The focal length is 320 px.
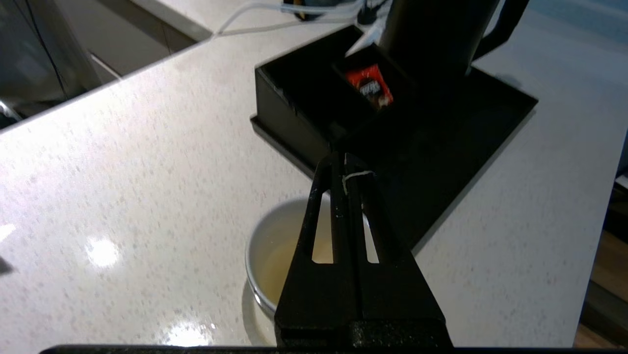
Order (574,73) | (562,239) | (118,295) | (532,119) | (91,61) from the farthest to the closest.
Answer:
(91,61)
(574,73)
(532,119)
(562,239)
(118,295)

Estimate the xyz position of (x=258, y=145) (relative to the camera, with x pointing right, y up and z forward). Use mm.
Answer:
(-70, 45, 388)

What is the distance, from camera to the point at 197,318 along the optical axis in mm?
269

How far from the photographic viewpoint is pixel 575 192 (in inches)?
15.46

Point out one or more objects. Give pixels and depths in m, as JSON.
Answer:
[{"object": "cup", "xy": [267, 231], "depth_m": 0.223}]

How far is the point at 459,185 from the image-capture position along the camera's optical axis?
14.56 inches

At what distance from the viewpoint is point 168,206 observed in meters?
0.327

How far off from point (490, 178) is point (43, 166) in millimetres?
513

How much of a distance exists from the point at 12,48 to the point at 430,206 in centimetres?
172.3

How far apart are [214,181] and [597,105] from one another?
59.4cm

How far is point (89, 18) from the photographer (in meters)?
0.934

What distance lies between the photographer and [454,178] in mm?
380

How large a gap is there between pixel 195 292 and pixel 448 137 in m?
0.350

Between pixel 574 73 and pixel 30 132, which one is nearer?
pixel 30 132

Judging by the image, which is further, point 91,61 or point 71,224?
point 91,61

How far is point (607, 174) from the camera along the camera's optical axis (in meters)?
0.417

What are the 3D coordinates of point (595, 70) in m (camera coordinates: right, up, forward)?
(0.500, 0.201, 0.568)

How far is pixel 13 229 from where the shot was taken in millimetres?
298
